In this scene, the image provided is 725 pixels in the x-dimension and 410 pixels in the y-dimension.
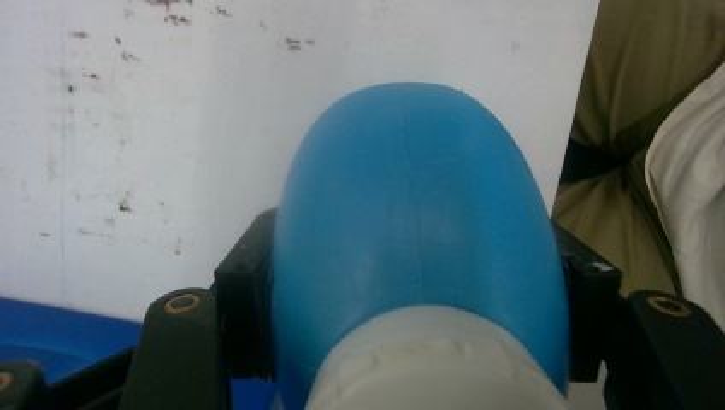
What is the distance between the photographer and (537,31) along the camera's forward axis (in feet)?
0.677

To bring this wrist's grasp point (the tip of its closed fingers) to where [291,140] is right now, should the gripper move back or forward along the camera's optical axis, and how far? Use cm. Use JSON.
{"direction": "forward", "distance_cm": 10.8}

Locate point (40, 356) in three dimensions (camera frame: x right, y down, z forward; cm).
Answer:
(-17.1, 8.0, 19.5)

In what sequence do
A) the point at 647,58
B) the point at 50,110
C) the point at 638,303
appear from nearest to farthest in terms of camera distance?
1. the point at 638,303
2. the point at 50,110
3. the point at 647,58

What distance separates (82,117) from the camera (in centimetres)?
22.5

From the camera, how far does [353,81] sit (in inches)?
8.46

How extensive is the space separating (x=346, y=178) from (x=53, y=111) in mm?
240

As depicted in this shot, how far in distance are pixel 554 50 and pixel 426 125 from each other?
168 mm

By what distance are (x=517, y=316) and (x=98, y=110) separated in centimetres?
25.7

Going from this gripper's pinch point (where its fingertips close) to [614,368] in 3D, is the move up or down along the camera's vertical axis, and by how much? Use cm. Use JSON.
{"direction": "down", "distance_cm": 2.4}

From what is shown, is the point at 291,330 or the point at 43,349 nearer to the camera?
the point at 291,330

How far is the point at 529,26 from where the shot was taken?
206mm

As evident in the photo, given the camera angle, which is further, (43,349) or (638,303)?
(43,349)

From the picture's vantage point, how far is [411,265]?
7.1 centimetres

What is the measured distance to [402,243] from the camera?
0.073m

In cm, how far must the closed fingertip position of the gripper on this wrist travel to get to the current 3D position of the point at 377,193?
3.8

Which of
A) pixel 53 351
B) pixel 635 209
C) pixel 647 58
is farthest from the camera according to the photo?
pixel 635 209

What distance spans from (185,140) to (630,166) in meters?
0.398

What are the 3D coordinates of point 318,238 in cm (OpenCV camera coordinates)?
(-0.9, 0.7, 7.8)

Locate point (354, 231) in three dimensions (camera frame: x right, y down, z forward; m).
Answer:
(-0.002, 0.005, 0.075)

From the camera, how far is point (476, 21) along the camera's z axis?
0.207 m

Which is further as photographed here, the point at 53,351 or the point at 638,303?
the point at 53,351

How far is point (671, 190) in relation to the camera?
1.023 feet

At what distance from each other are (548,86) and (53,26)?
0.953ft

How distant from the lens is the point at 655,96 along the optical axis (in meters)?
0.320

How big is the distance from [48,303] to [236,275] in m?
0.255

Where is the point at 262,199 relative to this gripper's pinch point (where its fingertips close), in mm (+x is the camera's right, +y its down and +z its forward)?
(-71, -11, 114)
